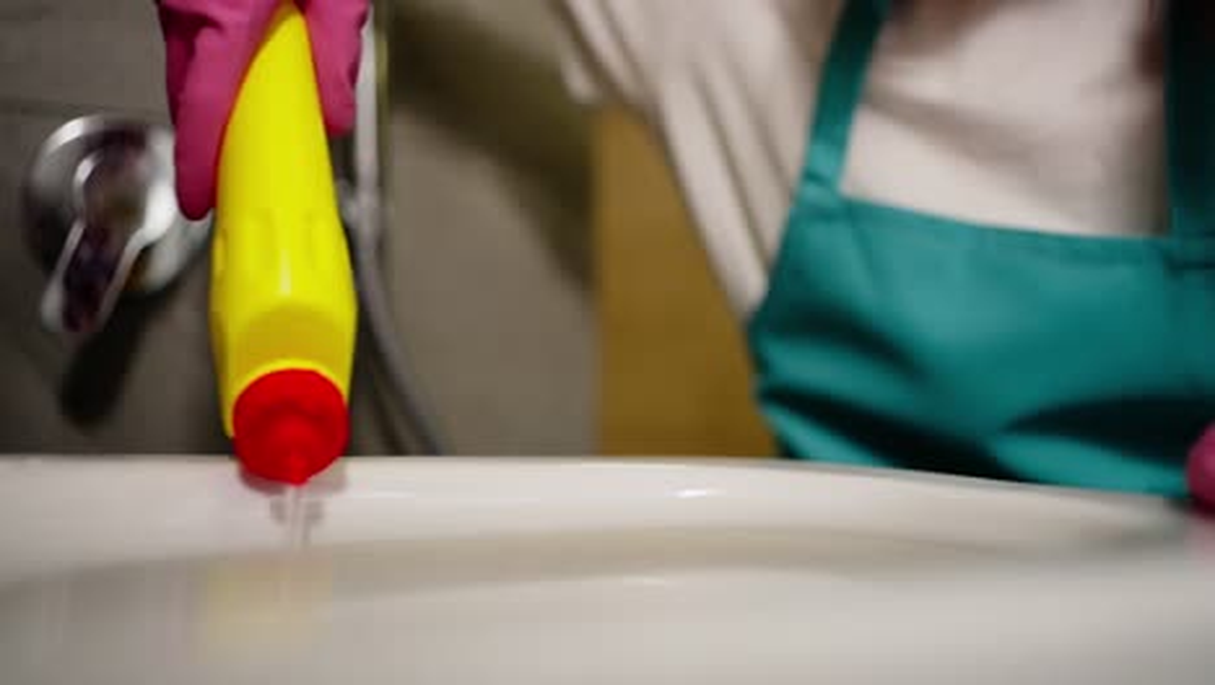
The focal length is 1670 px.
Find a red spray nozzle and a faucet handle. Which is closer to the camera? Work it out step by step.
Red spray nozzle: pixel (289, 426), depth ~ 70.2 cm
Faucet handle: pixel (105, 219), depth ~ 90.0 cm
Comparison: 70.2 < 90.0
Closer to the camera: red spray nozzle
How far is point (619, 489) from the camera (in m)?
0.789
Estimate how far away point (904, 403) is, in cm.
90.7
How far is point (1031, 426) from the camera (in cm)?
89.1
